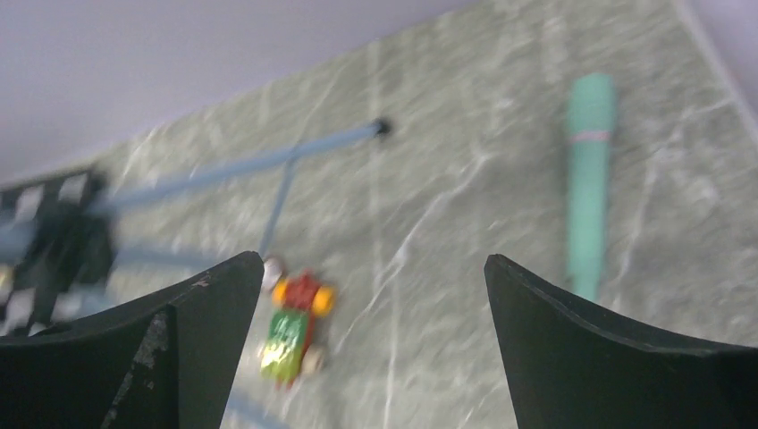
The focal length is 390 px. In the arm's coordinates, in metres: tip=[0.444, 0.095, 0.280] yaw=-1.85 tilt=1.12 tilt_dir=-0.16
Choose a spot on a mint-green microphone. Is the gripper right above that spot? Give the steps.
Mint-green microphone: at (591, 118)
Where the gripper would land: (444, 288)
Gap right in the image ≈ 0.152 m
Gap up in the image ≈ 0.159 m
Image right, in the arm's axes = (cos(yaw), sin(yaw)) = (cos(-1.85), sin(-1.85)) = (-0.276, -0.961)
Image up, in the arm's axes = (-sin(yaw), cos(yaw)) = (0.961, -0.276)
Move = gap right * image right + gap up * image up = 0.152 * (-0.276, -0.961) + 0.159 * (0.961, -0.276) = (0.111, -0.190) m
Goal = tip + move = (0.444, 0.095) + (0.111, -0.190) = (0.555, -0.095) m
Distance to move = sqrt(0.111^2 + (-0.190)^2) = 0.220 m
Lined up (within 0.02 m)? 0.220 >= 0.02, so no
